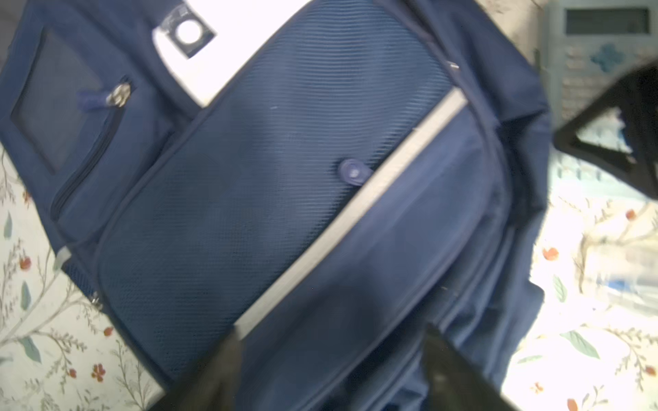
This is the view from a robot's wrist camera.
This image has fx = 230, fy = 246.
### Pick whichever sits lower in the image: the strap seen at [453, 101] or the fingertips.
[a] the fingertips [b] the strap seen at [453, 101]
a

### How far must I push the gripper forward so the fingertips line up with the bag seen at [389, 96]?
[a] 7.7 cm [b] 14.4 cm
a

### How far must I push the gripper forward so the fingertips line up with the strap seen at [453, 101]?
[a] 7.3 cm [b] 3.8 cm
a

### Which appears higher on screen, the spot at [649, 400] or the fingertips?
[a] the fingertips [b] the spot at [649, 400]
a

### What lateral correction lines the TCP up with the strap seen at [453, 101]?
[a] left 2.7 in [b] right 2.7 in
b

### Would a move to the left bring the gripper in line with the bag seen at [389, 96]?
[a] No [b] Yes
a

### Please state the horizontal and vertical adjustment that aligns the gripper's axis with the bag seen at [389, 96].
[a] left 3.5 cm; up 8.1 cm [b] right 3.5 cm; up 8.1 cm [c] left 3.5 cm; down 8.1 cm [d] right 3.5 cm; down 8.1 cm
b

